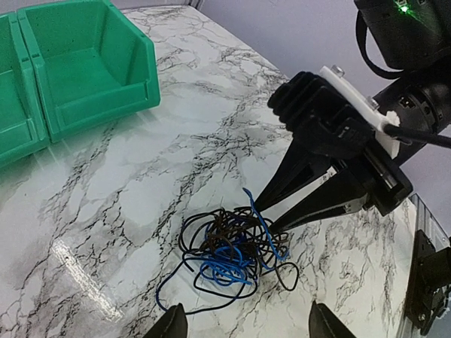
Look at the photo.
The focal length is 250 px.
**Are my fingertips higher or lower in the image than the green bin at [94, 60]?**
lower

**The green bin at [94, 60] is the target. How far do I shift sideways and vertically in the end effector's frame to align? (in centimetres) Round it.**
left: 20 centimetres / up: 13 centimetres

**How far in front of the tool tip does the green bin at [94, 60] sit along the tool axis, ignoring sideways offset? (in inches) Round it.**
10 inches

